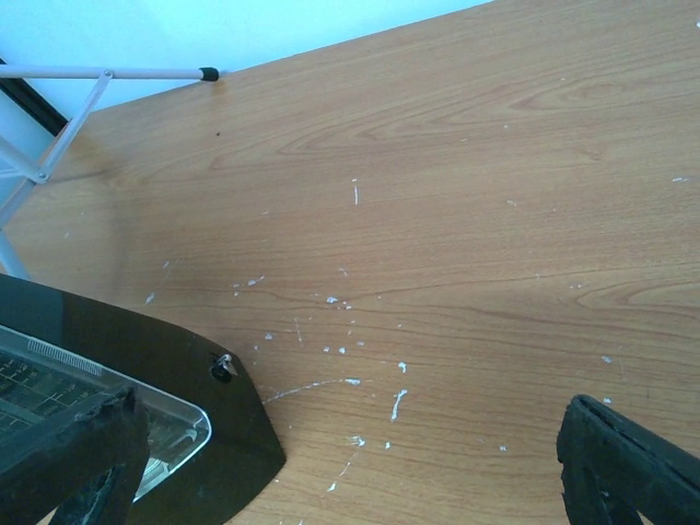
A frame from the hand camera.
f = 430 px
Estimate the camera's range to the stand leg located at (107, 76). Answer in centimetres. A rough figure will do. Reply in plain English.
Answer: In camera coordinates, the stand leg located at (107, 76) has a depth of 51 cm.
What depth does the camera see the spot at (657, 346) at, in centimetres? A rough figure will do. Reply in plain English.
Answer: The distance from the camera to the spot at (657, 346) is 23 cm.
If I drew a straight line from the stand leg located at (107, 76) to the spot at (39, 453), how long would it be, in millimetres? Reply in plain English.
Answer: The distance separating the stand leg located at (107, 76) and the spot at (39, 453) is roughly 572 mm.
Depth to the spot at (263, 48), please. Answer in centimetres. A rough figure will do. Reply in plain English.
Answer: From where the picture was taken, the spot at (263, 48) is about 59 cm away.
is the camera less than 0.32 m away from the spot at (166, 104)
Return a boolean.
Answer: False
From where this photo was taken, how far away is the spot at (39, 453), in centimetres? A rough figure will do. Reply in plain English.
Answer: Seen from the camera, the spot at (39, 453) lies at a depth of 6 cm.
